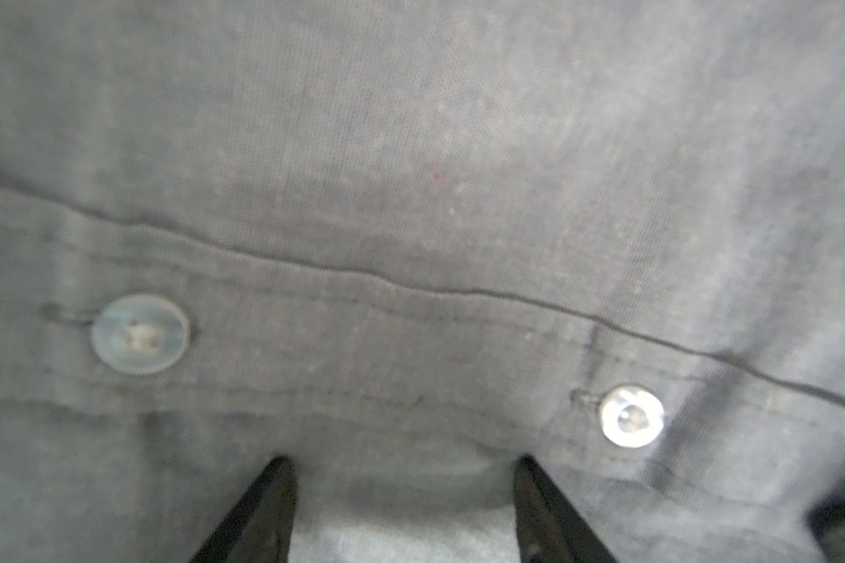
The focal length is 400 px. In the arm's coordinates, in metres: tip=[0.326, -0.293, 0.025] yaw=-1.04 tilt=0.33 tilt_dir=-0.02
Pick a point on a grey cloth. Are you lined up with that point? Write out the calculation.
Grey cloth: pixel (494, 162)
Spot straight below the gripper: (399, 480)
Gap right in the image ≈ 0.020 m
Gap up in the image ≈ 0.070 m
Image right, in the arm's axes = (cos(yaw), sin(yaw)) = (cos(-1.04), sin(-1.04)) = (0.506, -0.862)
Image up, in the arm's axes = (-sin(yaw), cos(yaw)) = (0.862, 0.506)
Move = gap right * image right + gap up * image up = 0.020 * (0.506, -0.862) + 0.070 * (0.862, 0.506) = (0.070, 0.018) m
Goal = tip + move = (0.326, -0.293) + (0.070, 0.018) = (0.396, -0.275) m
Length of the move = sqrt(0.070^2 + 0.018^2) = 0.072 m
Lined up (within 0.02 m)? 0.072 >= 0.02, so no
